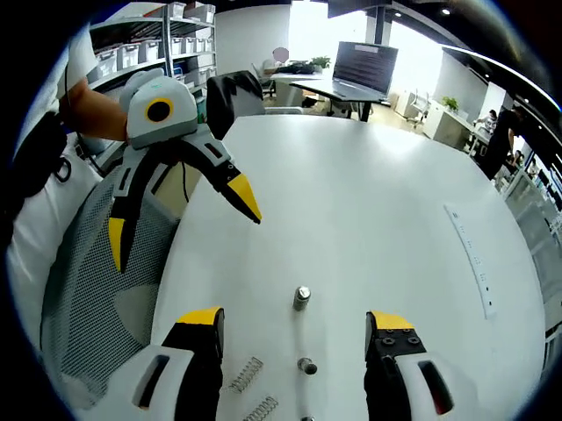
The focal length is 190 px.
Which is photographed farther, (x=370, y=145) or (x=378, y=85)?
(x=378, y=85)

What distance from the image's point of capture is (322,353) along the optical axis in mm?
179

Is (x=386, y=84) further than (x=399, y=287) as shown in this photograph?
Yes

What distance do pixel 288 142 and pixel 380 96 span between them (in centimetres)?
47.3

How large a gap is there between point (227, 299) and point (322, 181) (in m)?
0.275

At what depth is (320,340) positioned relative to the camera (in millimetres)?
189

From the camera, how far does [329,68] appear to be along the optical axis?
2.261m

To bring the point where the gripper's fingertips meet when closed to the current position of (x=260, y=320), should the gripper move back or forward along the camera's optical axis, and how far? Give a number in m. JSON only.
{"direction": "forward", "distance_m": 0.078}

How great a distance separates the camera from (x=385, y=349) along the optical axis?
0.089m

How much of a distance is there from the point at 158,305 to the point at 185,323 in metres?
0.148

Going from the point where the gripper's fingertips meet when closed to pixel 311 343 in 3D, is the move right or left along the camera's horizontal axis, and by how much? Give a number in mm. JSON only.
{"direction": "right", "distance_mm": 21}

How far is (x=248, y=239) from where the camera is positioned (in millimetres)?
275

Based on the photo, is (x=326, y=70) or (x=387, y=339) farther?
(x=326, y=70)

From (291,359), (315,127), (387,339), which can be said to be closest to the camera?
(387,339)

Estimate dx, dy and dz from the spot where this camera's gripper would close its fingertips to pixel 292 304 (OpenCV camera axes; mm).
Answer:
(0, 38, 92)

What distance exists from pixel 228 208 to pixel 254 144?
0.231m

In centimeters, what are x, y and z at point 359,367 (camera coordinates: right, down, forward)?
(8.4, 17.2, 16.5)

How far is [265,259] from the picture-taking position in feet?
0.840

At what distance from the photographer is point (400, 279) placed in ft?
0.775

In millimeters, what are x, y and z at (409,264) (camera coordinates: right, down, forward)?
(193, 64, 251)

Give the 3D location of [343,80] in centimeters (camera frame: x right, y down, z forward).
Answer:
(25.9, -69.5, 66.6)

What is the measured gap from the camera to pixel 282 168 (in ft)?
1.258

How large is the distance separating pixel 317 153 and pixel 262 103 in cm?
99.0

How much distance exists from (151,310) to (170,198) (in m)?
1.498

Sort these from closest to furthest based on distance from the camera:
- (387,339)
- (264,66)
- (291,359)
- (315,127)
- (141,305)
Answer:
(387,339) → (291,359) → (141,305) → (315,127) → (264,66)

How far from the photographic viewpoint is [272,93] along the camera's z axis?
2.952 m

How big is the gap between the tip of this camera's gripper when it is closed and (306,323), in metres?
0.098
